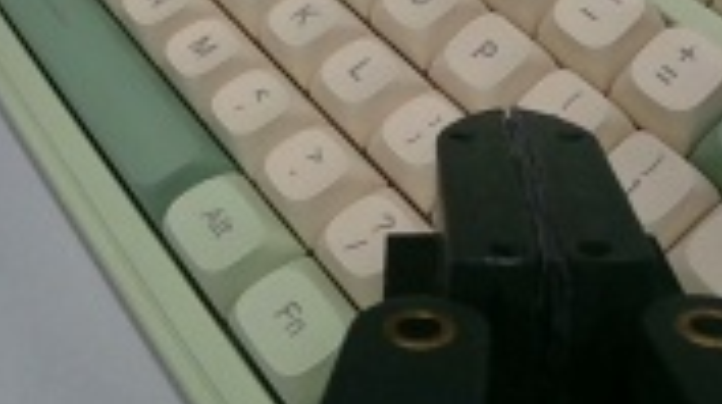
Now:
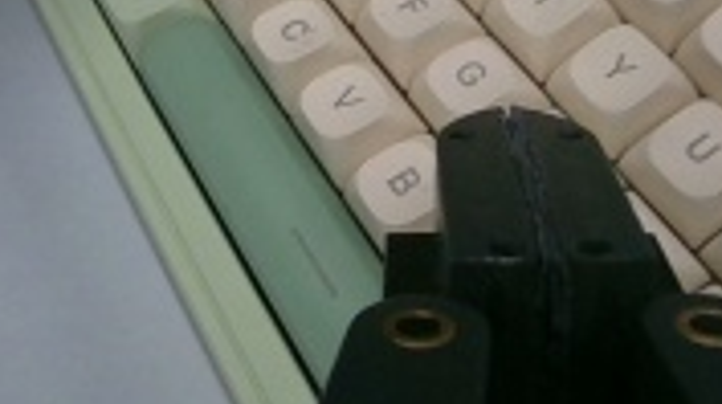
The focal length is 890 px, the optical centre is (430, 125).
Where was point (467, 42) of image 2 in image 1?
out of view
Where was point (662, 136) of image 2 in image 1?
out of view
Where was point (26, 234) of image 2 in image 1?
out of view
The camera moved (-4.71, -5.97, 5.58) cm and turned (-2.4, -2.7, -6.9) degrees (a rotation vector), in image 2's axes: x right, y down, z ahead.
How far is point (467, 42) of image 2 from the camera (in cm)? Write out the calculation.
Same point in image 1: out of view, so can't triangulate
Depth by eye ~ 14.9 cm
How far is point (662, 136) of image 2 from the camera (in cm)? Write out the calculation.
Same point in image 1: out of view, so can't triangulate
Depth by eye ~ 13.3 cm
